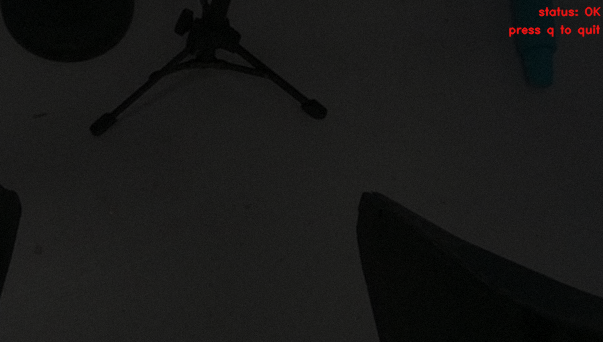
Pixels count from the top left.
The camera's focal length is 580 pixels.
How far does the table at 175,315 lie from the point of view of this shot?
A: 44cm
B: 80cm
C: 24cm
A
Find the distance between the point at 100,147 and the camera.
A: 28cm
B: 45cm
B
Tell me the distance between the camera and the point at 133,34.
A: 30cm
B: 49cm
B
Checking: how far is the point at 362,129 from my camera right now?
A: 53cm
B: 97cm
A
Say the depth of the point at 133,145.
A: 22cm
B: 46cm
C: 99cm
B
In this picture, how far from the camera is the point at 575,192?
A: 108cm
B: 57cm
B
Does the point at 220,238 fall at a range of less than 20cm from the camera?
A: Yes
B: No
B
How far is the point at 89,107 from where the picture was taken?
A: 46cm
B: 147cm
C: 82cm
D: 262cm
A
